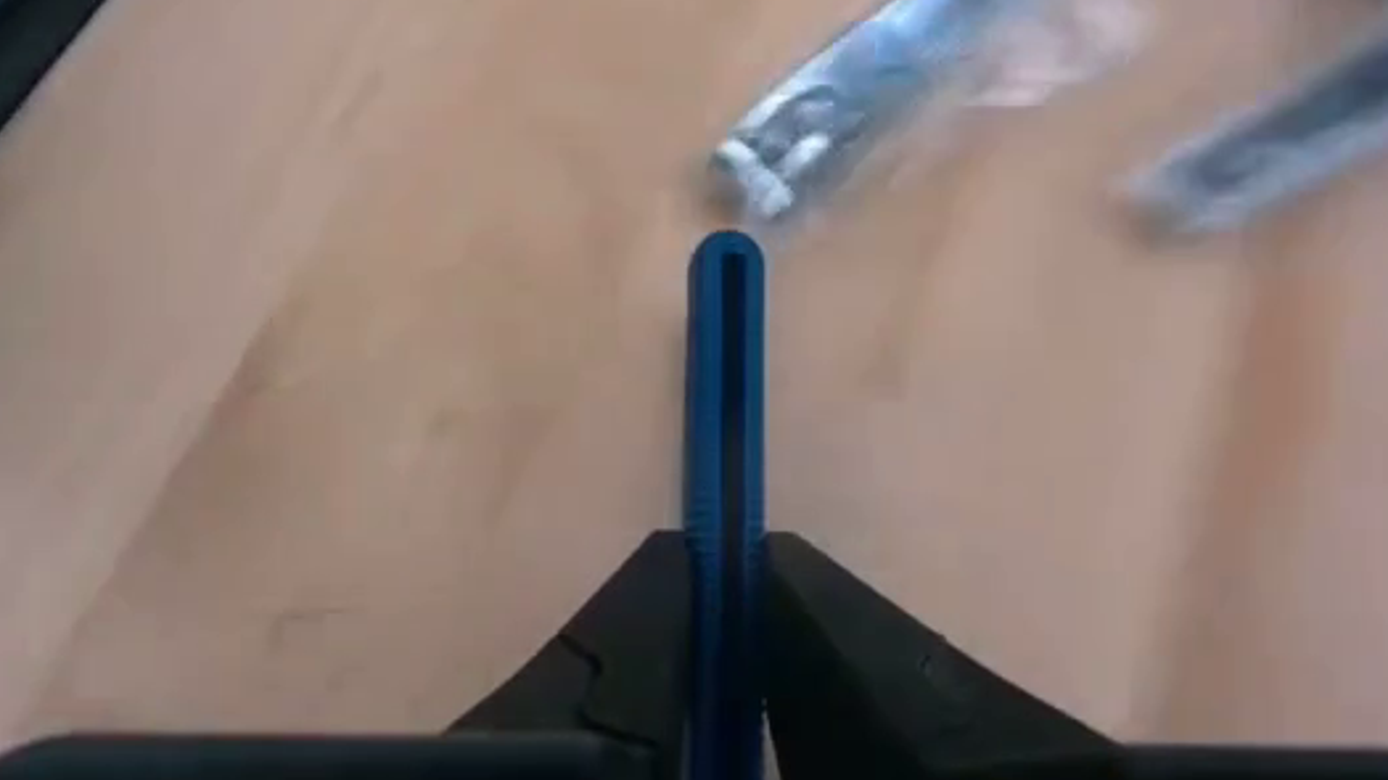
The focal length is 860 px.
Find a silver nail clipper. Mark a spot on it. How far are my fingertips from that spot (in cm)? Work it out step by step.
Where the fingertips would meet: pixel (739, 565), depth ≈ 10.9 cm
Silver nail clipper: pixel (842, 99), depth ≈ 14.0 cm
Ahead = object depth − fingertip depth = 14.0 − 10.9 = 3.1 cm
Right of the fingertips ≈ 2.0 cm
Down from the fingertips ≈ -7.1 cm
Straight-line distance = √(ahead² + right² + down²) = √(3.1² + 2.0² + (-7.1)²) = 8.0 cm
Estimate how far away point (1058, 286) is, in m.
0.139
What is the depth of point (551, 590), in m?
0.120
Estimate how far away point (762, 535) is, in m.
0.104
